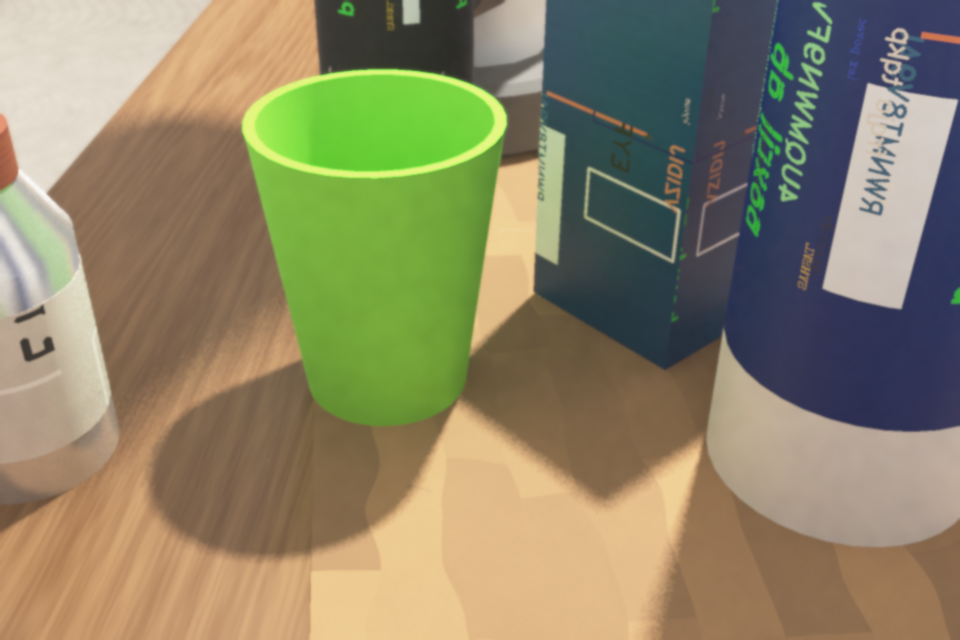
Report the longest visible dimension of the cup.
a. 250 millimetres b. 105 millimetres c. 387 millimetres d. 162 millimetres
b.
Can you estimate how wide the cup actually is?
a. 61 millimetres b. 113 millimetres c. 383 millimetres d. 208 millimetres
a.
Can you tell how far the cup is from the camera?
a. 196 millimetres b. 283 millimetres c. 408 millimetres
b.
